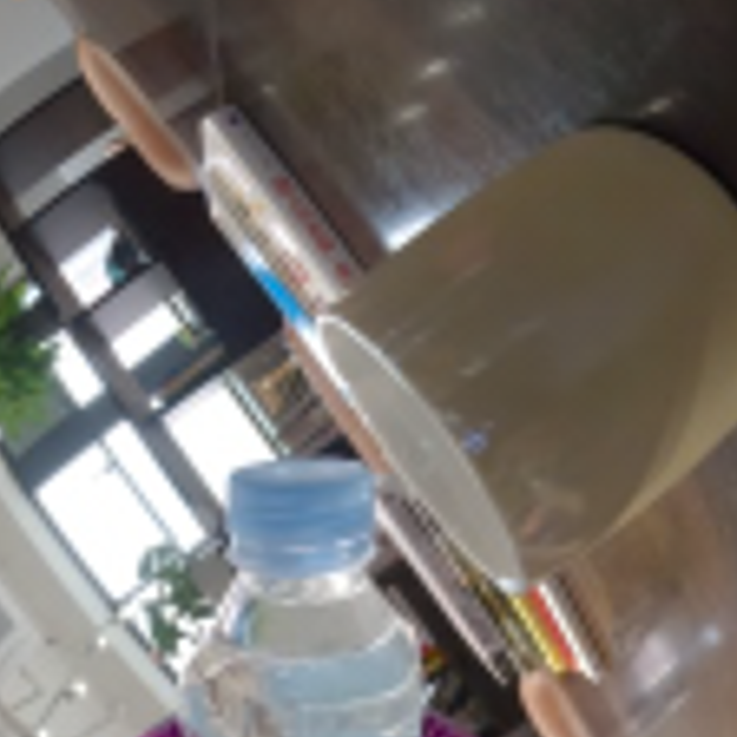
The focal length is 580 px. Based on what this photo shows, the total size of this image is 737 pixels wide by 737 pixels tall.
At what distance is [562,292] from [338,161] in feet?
0.755

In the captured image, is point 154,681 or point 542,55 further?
point 154,681

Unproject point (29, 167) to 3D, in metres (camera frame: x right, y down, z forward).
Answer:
(-1.155, -0.775, 1.702)

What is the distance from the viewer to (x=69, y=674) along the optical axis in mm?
4751

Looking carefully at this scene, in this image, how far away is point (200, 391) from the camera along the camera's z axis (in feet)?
5.013

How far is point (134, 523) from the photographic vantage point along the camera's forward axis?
565.1 cm

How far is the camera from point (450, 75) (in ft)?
0.573

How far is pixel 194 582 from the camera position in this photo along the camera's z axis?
171.1 cm

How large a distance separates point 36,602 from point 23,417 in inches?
175.08

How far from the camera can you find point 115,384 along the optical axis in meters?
1.536

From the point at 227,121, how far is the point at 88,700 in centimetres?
609.3

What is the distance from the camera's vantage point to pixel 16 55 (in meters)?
2.746

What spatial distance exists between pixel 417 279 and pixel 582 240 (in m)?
0.036

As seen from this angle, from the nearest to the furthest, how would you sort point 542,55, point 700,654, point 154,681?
point 542,55
point 700,654
point 154,681

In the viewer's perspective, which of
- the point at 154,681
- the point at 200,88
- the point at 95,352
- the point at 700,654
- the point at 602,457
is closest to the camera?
the point at 602,457

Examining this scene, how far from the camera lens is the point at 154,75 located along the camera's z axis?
0.525 meters

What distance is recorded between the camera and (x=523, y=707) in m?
1.622

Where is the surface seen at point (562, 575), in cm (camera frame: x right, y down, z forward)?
(15.7, 15.6, 41.6)

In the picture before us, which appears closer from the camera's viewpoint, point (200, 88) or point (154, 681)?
point (200, 88)

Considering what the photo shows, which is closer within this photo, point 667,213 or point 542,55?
point 667,213

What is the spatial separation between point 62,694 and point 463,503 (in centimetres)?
388.4

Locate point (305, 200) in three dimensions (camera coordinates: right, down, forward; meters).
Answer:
(-0.041, -0.120, 0.394)

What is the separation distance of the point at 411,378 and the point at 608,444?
0.042m
